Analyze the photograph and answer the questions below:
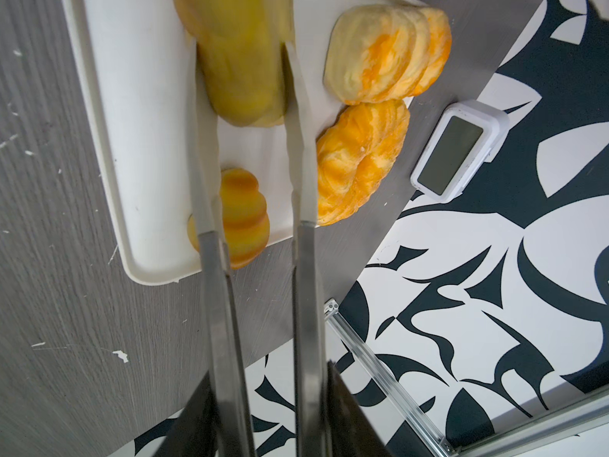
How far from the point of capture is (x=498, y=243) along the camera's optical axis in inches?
21.07

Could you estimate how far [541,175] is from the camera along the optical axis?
0.478 metres

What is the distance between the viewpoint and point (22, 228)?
13.2cm

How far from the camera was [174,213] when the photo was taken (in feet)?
0.643

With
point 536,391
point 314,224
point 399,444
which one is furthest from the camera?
point 399,444

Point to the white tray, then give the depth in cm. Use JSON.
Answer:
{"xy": [142, 157], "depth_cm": 15.5}

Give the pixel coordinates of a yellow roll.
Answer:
(242,77)

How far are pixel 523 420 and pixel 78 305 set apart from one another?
769 millimetres

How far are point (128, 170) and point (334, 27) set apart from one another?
0.562ft

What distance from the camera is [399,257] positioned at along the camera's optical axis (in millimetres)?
669

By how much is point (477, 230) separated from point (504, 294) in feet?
0.397

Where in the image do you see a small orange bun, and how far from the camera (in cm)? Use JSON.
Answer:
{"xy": [244, 217], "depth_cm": 19.4}

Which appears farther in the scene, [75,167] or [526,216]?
[526,216]

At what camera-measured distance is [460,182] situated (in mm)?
435

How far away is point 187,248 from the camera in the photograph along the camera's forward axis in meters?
0.228

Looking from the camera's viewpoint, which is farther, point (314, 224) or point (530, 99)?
point (530, 99)

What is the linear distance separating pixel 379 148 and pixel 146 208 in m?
0.230

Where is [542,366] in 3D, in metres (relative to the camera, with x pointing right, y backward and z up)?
(0.425, -0.529, -0.234)

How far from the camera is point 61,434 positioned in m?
0.271

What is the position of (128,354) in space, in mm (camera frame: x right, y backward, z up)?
(-198, -265, -132)
